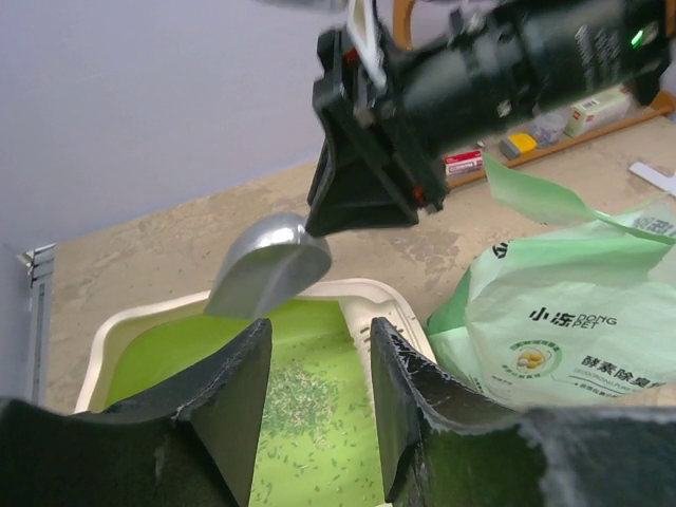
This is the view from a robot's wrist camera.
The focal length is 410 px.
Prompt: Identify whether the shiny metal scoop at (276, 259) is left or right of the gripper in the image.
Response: Left.

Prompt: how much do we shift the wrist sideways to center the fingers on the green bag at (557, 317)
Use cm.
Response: Right 16.9 centimeters.

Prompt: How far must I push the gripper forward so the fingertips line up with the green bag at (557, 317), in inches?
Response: 3.5 inches.

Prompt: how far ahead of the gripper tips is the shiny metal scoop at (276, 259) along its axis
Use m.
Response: 0.132 meters.

